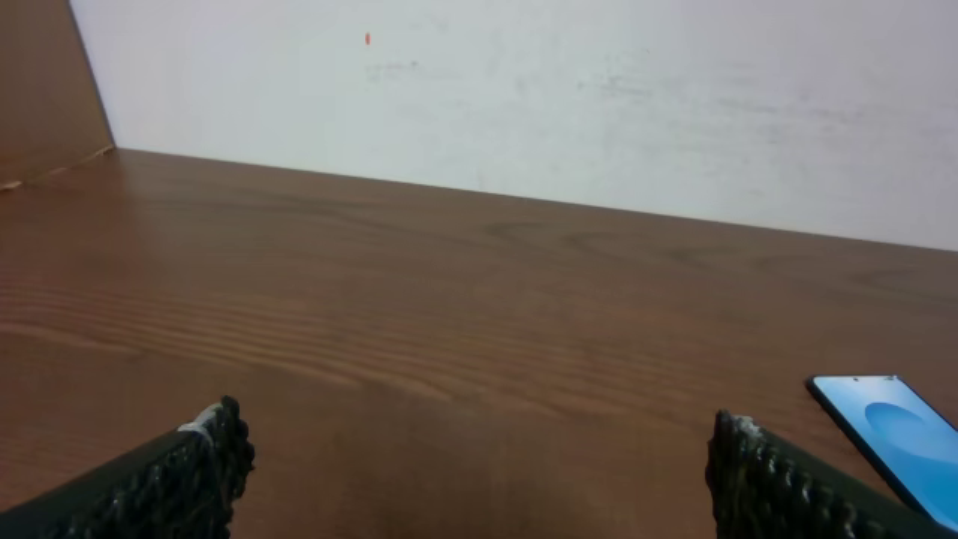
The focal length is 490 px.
gripper advance to level with the phone @ (903, 434) (meters): 0.168
side shift to align with the phone @ (903, 434) (meters): right: 0.278
